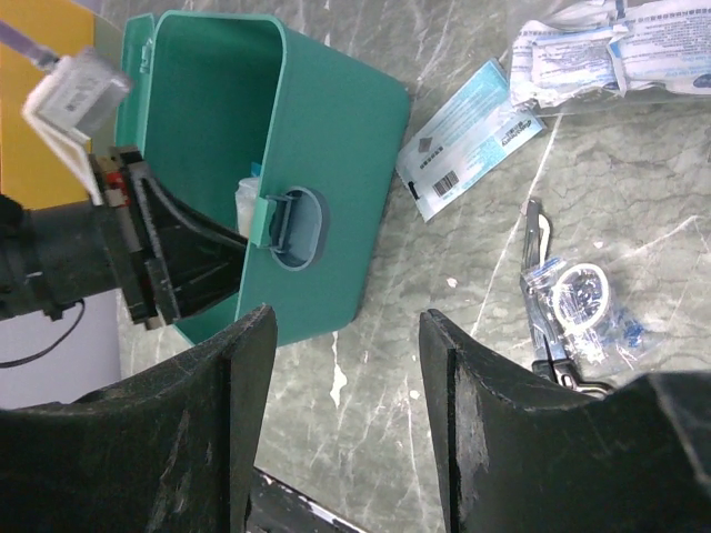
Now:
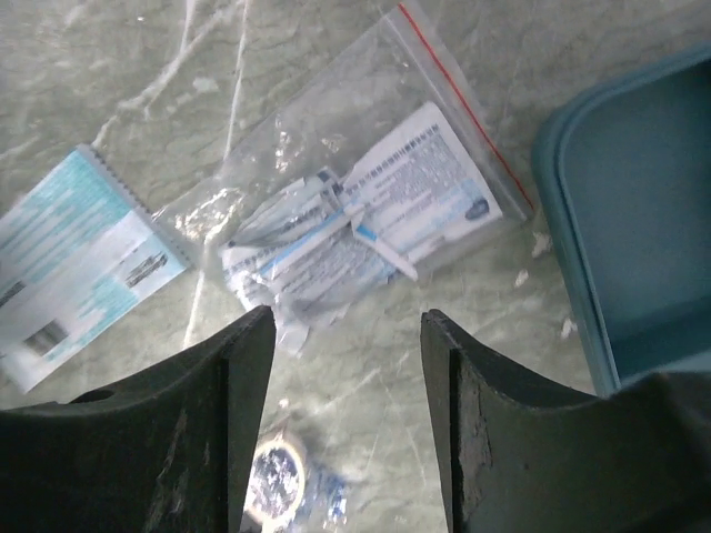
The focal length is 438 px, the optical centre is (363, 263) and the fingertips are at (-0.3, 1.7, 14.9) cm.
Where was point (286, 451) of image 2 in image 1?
[595, 272]
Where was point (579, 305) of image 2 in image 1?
out of view
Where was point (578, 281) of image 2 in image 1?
out of view
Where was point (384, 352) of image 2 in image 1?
[703, 199]
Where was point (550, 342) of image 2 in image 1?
out of view
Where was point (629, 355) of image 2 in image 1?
out of view
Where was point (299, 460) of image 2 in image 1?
[606, 283]
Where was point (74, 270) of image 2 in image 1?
[473, 135]
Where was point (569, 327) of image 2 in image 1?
out of view
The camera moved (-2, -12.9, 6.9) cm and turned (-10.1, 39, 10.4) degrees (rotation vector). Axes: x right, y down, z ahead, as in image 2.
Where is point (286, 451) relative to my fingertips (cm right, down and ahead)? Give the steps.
Match in image 1: (595, 272)
Lens distortion: small
Corrected for the turn = (595, 272) rotated by (10.1, -39, -10.4) degrees = (270, 182)
Disparity in y = 182 - 451 = -269 px
Pixels from centre = 182 - 263 = -81 px
Depth = (focal length × move down - pixels from centre × move ahead) / disparity = (438 × (-12.9) - (-81) × 6.9) / (-269) = (-5650.2 - (-558.9)) / (-269) = -5091.3 / (-269) = 18.9 cm
Right of the camera = (x - centre x) × depth / focal length = (286 - 363) × 18.9 / 438 = -3.3 cm
Down from the camera = (y - centre y) × depth / focal length = (451 - 263) × 18.9 / 438 = 8.1 cm
Offset = (right, down, depth) - fingertips = (-3.3, 8.1, 18.9) - (-0.3, 1.7, 14.9) = (-3.0, 6.4, 4.0) cm
Between the fingers? no
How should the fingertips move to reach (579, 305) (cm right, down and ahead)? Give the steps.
Match in image 1: out of view, so can't triangulate
Depth ≈ 16.0 cm
Right of the camera = (x - centre x) × depth / focal length = (579 - 363) × 16.0 / 438 = 7.9 cm
Down from the camera = (y - centre y) × depth / focal length = (305 - 263) × 16.0 / 438 = 1.5 cm
Offset = (right, down, depth) - fingertips = (7.9, 1.5, 16.0) - (-0.3, 1.7, 14.9) = (8.2, -0.2, 1.1) cm
Between the fingers? no
